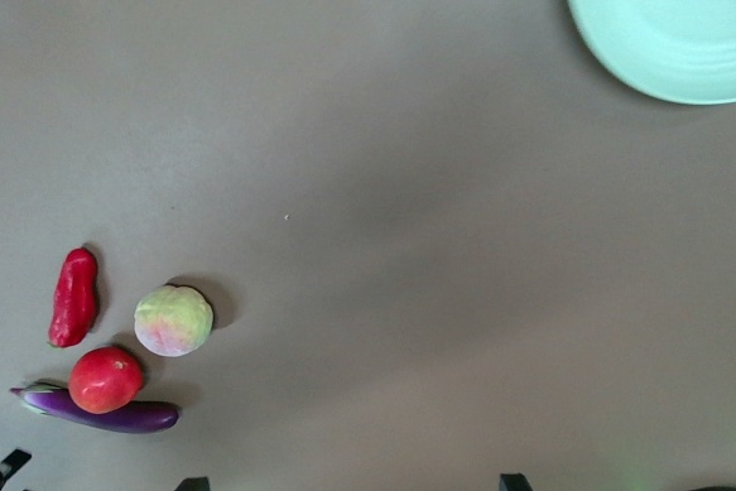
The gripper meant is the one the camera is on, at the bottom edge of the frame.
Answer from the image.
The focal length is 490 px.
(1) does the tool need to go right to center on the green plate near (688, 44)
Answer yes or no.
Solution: Yes
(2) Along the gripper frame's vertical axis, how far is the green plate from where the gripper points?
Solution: Offset is 22.1 centimetres up.
